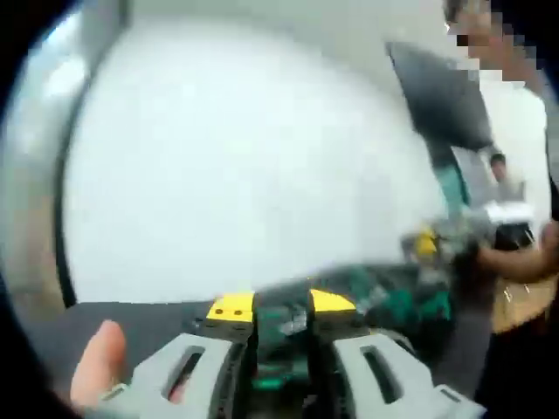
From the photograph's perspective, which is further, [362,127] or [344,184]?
[362,127]

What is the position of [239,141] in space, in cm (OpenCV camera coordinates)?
(-18.5, -28.0, 73.0)

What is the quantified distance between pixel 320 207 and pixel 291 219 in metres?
0.170

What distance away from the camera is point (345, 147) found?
3.293 ft

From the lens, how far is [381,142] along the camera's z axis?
1.211 metres

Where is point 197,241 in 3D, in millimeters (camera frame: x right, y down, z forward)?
(-301, 116, 593)

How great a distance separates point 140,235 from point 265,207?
0.500 meters

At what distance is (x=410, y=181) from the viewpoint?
4.478 ft

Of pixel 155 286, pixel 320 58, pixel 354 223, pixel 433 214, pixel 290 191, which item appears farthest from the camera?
pixel 433 214

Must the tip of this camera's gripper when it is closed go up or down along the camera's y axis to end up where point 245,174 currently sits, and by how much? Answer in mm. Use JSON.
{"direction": "up", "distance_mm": 187}

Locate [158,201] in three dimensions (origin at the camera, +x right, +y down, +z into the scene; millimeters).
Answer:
(-446, -25, 550)

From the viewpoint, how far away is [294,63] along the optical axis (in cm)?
97.8

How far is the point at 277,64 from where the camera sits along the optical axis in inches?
35.77

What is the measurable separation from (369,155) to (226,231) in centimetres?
99.3

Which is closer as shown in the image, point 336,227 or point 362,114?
point 336,227

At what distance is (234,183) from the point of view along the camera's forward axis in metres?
0.692

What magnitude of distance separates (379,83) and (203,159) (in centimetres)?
198.3

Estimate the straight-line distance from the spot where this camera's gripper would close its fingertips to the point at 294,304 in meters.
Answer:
0.335

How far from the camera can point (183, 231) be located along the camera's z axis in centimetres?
57.6

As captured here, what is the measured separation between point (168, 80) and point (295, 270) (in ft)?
3.521

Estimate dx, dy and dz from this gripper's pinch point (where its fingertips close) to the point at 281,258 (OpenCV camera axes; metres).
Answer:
(-0.006, 0.151, 0.596)

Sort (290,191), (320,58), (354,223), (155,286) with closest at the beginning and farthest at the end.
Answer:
(155,286)
(290,191)
(354,223)
(320,58)

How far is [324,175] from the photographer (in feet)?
2.936

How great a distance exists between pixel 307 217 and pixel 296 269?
0.229m

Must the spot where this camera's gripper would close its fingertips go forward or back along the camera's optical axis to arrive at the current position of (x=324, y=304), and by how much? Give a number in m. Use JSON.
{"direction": "back", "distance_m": 0.044}

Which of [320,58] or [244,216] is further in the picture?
[320,58]

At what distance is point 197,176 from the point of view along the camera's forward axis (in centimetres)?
63.1
